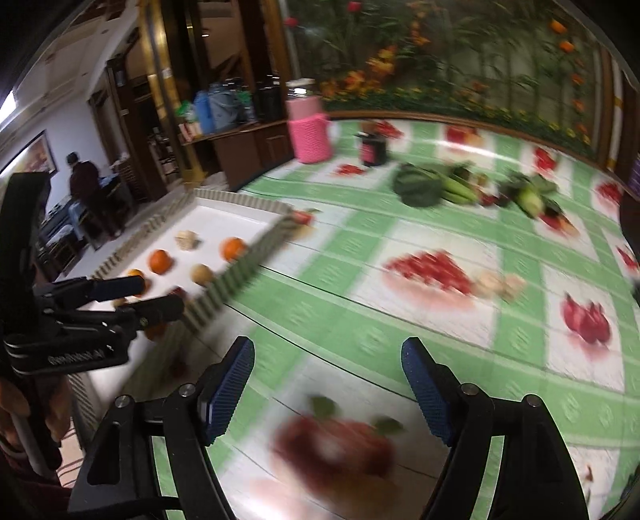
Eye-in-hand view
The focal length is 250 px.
Is the tray at (256, 248) farther from the camera than the spot at (164, 93), or is it the other way around?
the spot at (164, 93)
How far off is the spot at (487, 142) from whoever took this picture? No need to be exact.
~380 millimetres
Verify: the spot at (495, 197) has smaller depth from the camera than the spot at (442, 150). (Y/N)
Y
What's the depth to the spot at (461, 190)? No need to be exact.
~293 millimetres
closer to camera: the spot at (338, 455) or the spot at (359, 270)?
the spot at (338, 455)
How distant is the tray at (256, 248) from the spot at (487, 142)? No need to be exact.
~500 millimetres
